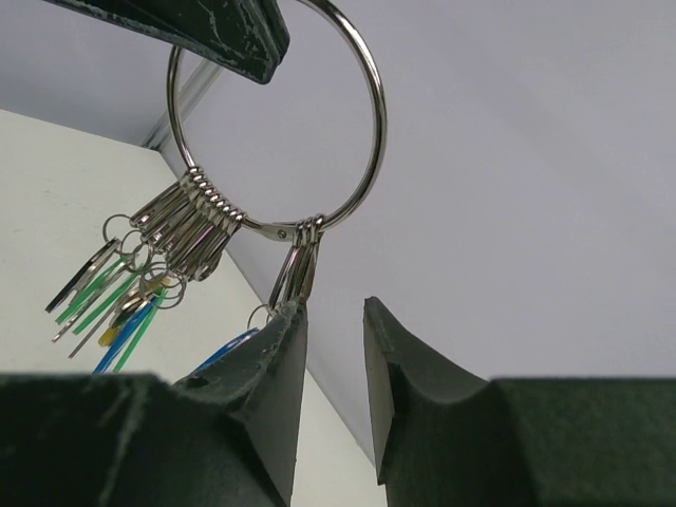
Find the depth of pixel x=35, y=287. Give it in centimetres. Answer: 44.6 centimetres
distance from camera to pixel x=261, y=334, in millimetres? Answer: 104 millimetres
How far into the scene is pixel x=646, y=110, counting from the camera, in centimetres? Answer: 53.7 centimetres
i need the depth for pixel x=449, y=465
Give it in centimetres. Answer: 5.0 centimetres
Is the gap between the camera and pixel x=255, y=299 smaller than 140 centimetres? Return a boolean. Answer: True
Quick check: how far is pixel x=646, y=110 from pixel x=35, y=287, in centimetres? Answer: 77.9 centimetres
